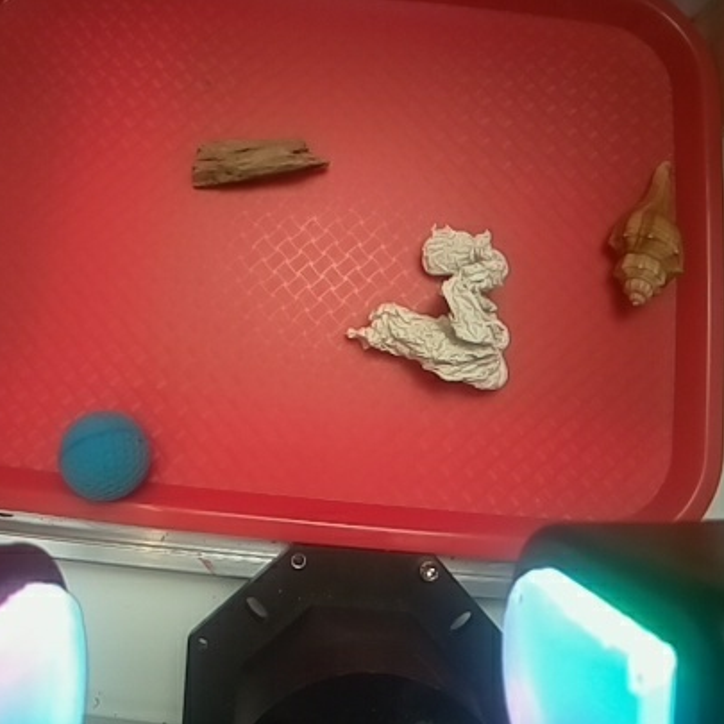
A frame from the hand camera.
Prompt: What's the dimpled blue ball near (106, 454)'s width? No need to be exact.
Response: 40 millimetres

Prompt: What's the distance between the crumpled white tissue near (472, 319) and the textured red plastic tray near (270, 460)? No need to be exact.
Response: 115 millimetres

Prompt: What's the camera depth reading for the crumpled white tissue near (472, 319)? No need to be exact.
Response: 265 millimetres

Prompt: Between the wood chip near (256, 165) and the tan spiral seashell near (648, 238), how far is it? No need to be exact.
Response: 193 millimetres

